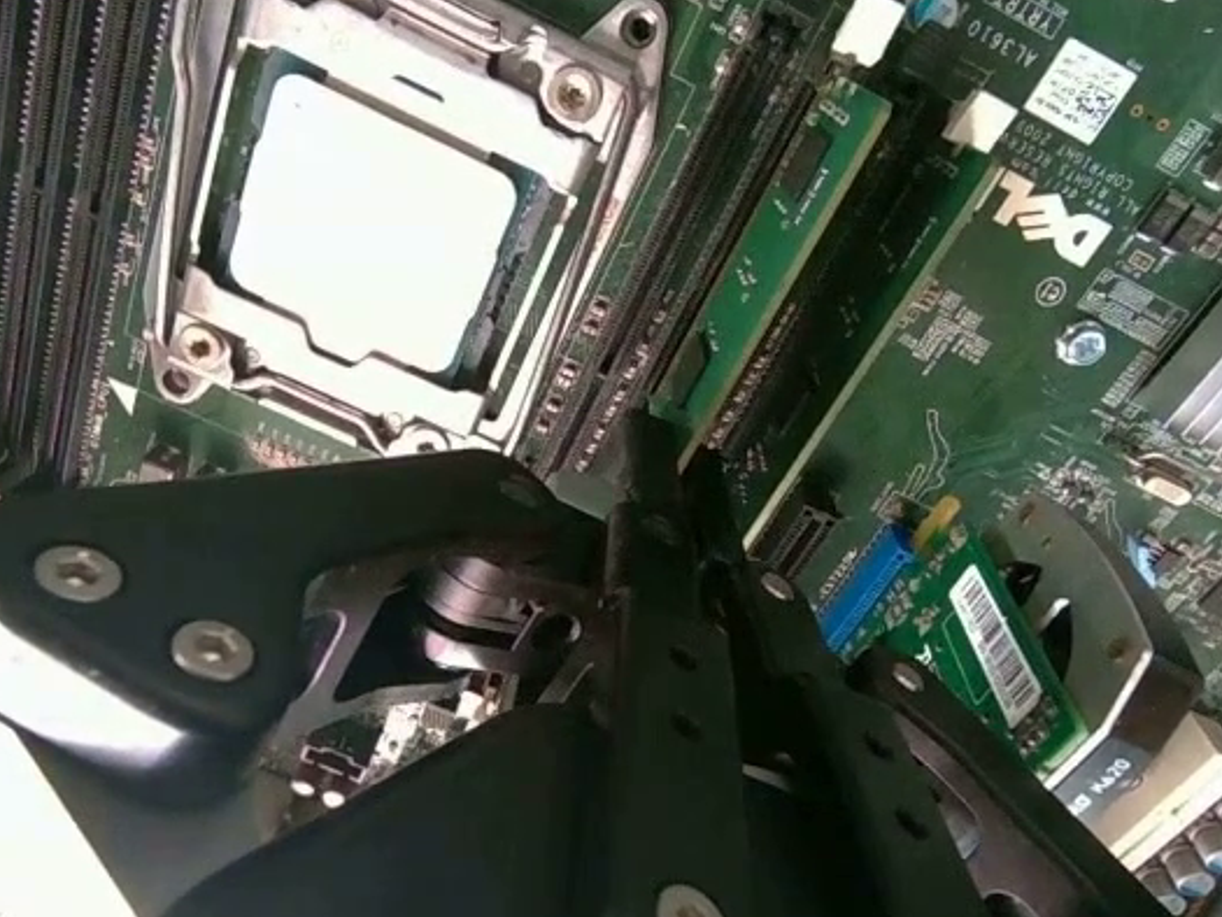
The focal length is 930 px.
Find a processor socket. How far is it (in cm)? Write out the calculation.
Pixel: (403, 161)
Edges: (169, 177), (609, 238)
Apparent size = √((609 - 169)² + (238 - 177)²) = 444 px
True size ≈ 7.8 cm
Depth = focal length · true size / apparent size = 930 · 7.8 / 444 = 16.3 cm
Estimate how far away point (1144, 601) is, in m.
0.125
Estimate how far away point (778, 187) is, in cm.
15.1
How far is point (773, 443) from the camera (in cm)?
16.4
